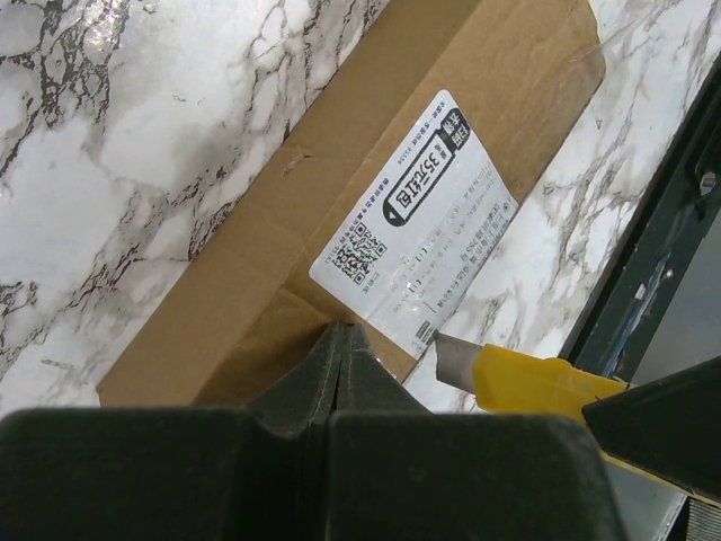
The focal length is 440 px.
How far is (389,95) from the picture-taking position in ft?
0.486

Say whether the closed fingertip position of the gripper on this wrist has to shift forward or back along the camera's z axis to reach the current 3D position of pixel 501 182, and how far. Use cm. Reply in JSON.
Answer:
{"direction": "forward", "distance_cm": 1.9}

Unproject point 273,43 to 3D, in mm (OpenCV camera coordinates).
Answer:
(-37, -95, 178)

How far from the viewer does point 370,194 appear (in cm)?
13.8

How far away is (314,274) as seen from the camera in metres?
0.134

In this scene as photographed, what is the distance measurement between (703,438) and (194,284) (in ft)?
0.537

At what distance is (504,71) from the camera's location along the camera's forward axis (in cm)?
15.5

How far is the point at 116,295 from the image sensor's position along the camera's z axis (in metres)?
0.169

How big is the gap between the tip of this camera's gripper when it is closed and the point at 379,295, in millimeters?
17

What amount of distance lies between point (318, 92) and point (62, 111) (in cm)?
9.8

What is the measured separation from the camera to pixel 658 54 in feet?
1.135

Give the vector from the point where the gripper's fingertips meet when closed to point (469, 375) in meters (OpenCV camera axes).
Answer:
(0.044, 0.017, 0.008)

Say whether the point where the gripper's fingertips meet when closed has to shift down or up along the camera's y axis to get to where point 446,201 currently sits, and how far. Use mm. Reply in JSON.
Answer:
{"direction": "up", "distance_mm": 45}

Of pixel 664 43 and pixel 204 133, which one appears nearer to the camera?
pixel 204 133

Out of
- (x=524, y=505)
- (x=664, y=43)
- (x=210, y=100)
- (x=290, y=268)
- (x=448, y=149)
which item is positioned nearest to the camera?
(x=524, y=505)

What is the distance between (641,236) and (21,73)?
1.505 feet

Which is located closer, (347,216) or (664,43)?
(347,216)

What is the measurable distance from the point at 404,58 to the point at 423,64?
0.59 inches

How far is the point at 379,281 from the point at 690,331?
1.870ft

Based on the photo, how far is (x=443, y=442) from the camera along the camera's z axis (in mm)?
32

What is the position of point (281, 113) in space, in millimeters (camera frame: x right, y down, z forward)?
(-35, -69, 187)

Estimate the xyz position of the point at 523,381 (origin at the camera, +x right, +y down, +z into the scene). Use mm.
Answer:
(52, 35, 144)

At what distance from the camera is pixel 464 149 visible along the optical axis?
154 millimetres

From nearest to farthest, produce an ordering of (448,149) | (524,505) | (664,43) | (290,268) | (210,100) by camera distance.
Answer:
(524,505) < (290,268) < (448,149) < (210,100) < (664,43)

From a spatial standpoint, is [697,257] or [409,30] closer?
[409,30]

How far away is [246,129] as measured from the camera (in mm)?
181

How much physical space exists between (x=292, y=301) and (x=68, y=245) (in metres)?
0.090
